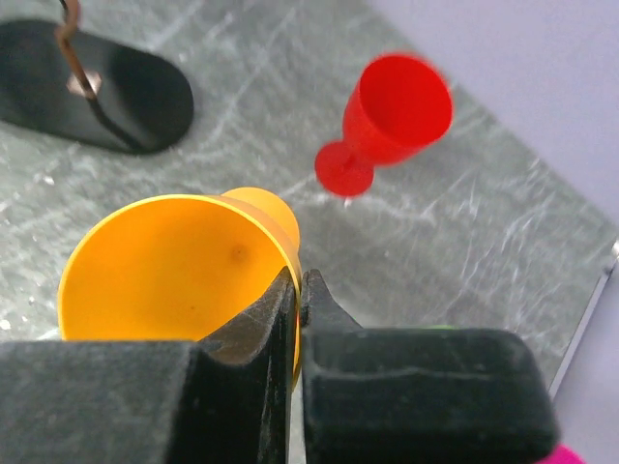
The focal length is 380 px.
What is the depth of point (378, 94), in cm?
34.6
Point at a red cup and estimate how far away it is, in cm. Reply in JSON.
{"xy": [398, 111], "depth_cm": 36.0}
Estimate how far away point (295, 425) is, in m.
0.10
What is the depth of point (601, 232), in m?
0.54
